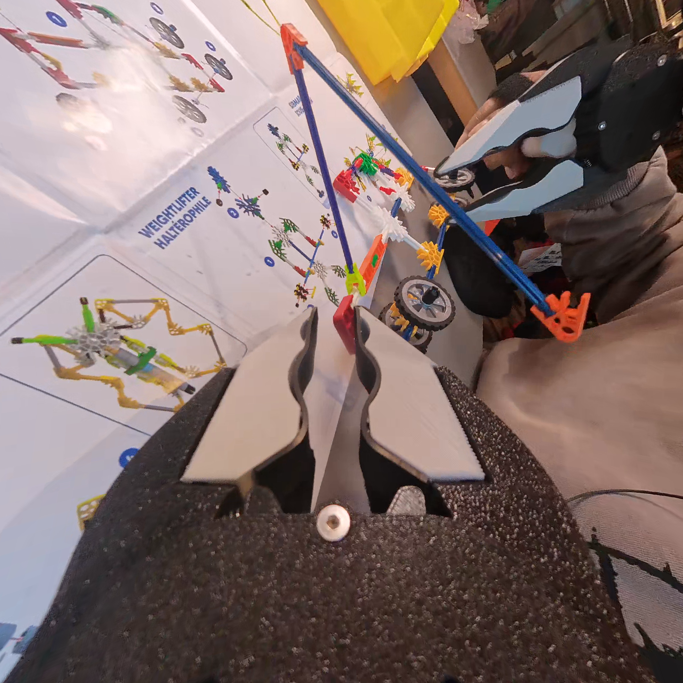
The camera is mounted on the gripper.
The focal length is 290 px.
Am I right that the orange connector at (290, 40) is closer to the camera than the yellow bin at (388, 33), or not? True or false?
true
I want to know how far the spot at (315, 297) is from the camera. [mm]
191 millimetres
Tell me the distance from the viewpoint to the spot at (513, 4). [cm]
301.3 centimetres
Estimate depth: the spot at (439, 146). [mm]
503 millimetres
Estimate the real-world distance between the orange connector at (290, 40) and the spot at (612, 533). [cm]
30.4 centimetres
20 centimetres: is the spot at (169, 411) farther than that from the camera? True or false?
false
